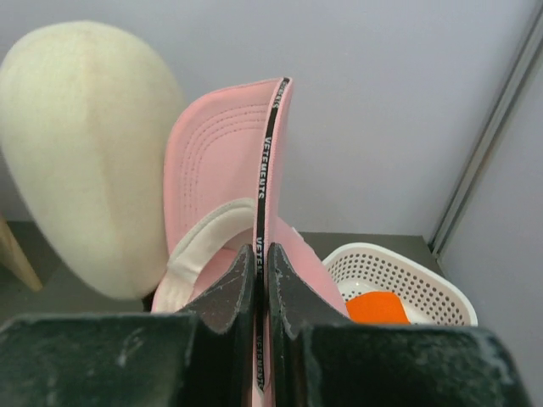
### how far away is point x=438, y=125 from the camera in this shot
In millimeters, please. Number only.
609

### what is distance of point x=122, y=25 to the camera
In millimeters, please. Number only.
505

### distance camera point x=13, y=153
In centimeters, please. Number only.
21.4

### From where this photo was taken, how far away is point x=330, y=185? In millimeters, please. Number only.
687

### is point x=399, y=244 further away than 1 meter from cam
No

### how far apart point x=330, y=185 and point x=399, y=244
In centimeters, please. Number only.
21.5

